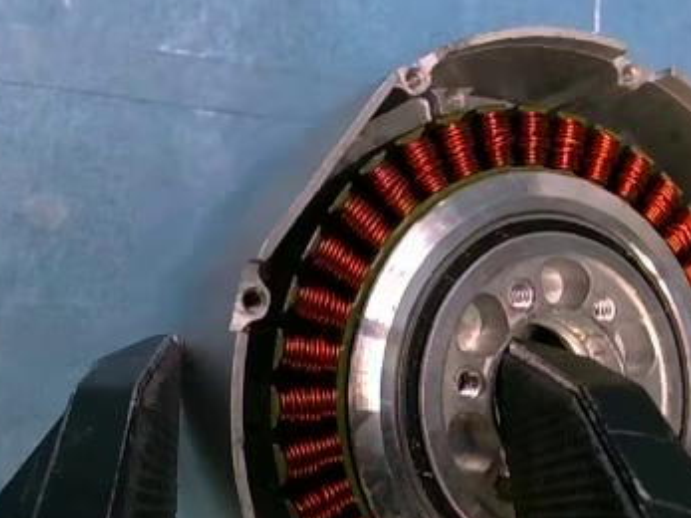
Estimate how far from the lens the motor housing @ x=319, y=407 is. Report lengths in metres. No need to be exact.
0.10 m
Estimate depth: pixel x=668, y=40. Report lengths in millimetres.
172 mm
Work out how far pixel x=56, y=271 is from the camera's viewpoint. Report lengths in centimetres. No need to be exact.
11 cm
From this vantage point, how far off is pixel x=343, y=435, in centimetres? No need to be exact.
10 cm
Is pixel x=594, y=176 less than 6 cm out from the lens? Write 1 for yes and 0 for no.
0
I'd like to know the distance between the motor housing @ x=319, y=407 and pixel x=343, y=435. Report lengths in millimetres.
5 mm
